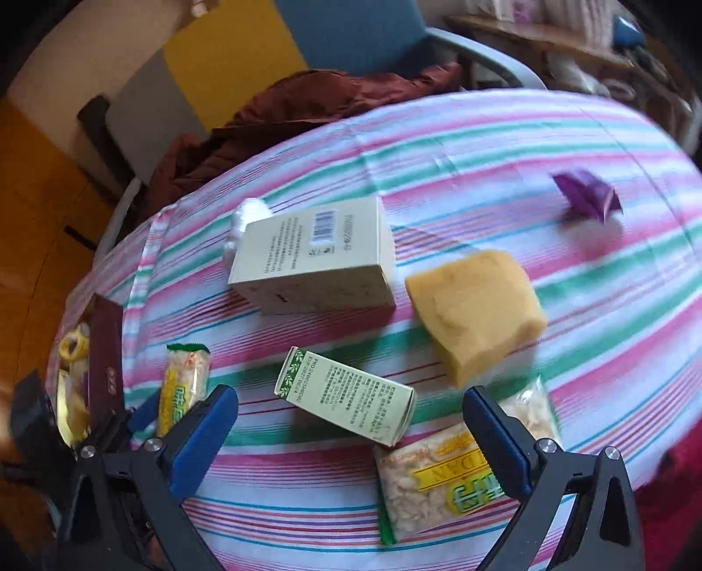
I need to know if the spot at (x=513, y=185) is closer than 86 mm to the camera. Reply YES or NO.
NO.
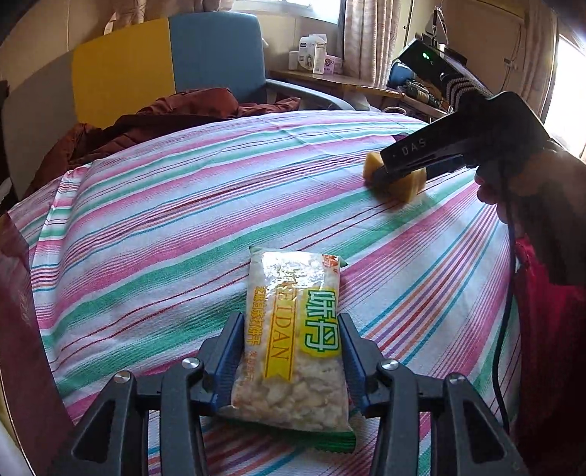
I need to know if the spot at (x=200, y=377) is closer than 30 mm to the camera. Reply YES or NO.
NO.
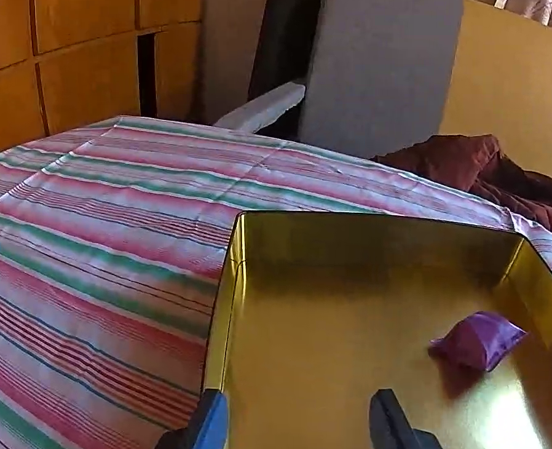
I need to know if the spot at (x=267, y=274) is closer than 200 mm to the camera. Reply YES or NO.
NO.
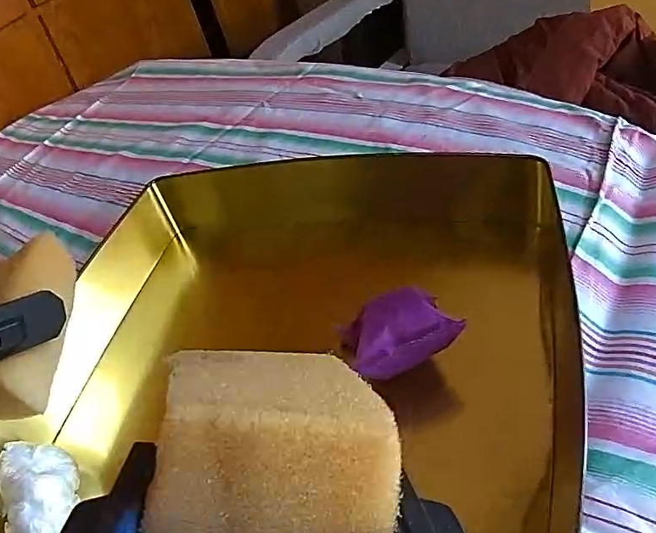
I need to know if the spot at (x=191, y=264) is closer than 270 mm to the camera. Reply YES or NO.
NO.
